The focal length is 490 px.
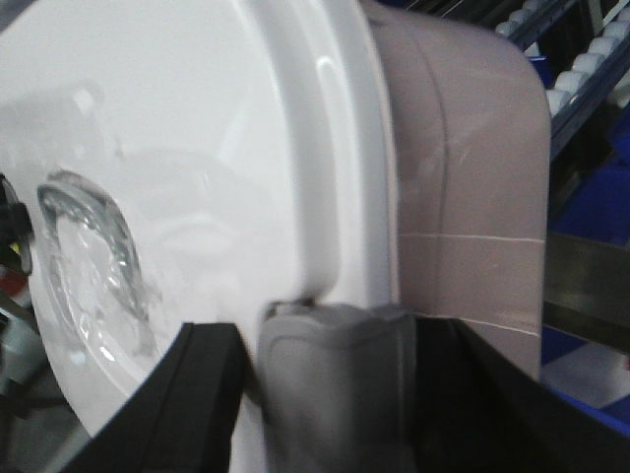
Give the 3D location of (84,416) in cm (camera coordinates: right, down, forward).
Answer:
(-11.5, 9.8, 24.4)

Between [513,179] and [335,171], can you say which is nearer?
[335,171]

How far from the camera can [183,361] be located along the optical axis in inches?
3.62

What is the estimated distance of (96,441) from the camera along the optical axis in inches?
2.73

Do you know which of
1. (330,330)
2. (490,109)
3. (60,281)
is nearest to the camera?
(330,330)

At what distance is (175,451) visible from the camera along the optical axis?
6.9 centimetres

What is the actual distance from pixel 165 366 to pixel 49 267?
0.526 ft

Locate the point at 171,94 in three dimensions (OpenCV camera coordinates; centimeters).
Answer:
(-3.3, -2.9, 11.1)

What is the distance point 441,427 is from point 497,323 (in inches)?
2.09

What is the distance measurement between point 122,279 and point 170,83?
0.078m

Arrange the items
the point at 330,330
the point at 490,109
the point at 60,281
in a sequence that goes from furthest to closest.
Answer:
the point at 60,281 > the point at 490,109 > the point at 330,330

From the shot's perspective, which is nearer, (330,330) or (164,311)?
(330,330)

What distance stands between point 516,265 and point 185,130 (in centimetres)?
8.8

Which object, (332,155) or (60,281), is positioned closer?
(332,155)

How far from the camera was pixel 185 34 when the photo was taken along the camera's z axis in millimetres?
103

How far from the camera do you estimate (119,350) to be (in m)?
0.185

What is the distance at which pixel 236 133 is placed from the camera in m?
0.100

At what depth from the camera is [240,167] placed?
0.102 meters

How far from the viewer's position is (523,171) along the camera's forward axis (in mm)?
121

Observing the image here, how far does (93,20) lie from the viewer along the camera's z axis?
12.5 cm

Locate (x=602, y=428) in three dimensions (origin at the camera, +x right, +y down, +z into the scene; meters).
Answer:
(0.041, 0.030, 0.069)

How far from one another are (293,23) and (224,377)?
0.217ft
